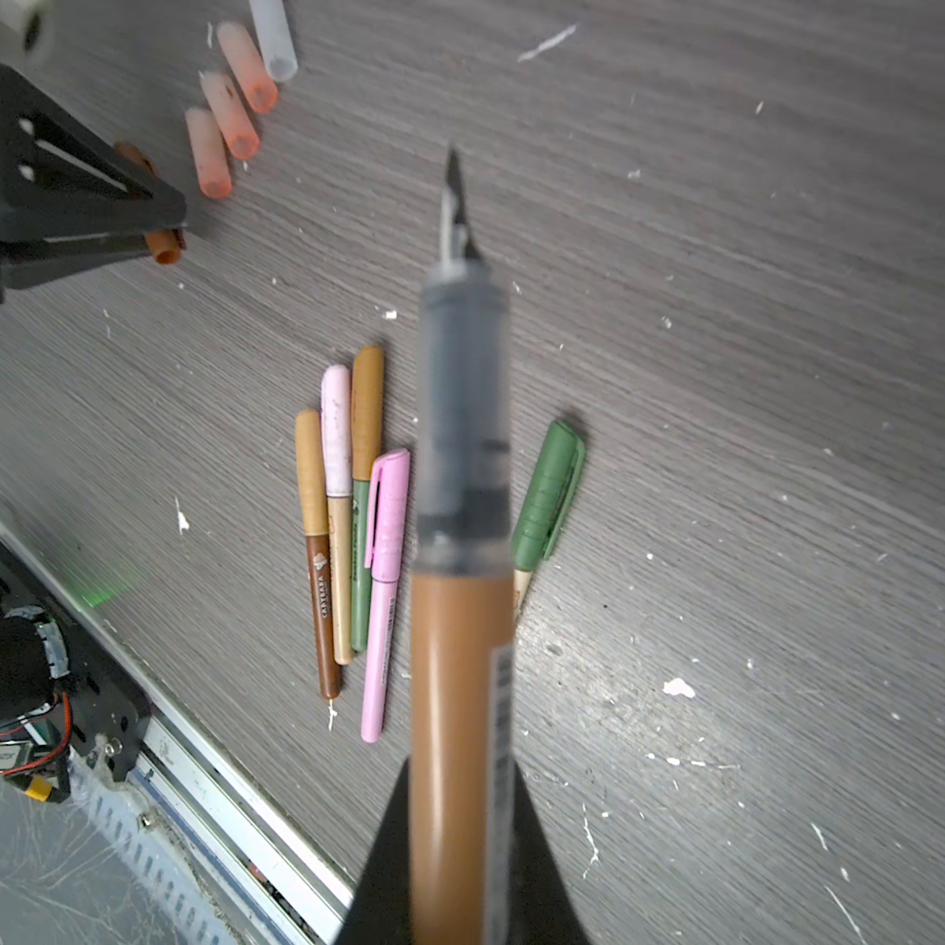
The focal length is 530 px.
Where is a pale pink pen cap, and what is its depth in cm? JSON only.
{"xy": [336, 379], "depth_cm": 25.3}
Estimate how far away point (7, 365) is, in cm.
38.6
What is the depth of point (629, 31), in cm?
19.8
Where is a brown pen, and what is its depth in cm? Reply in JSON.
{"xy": [310, 428], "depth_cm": 26.2}
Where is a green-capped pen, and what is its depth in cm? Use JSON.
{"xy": [562, 457], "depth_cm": 21.1}
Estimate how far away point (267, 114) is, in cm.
27.1
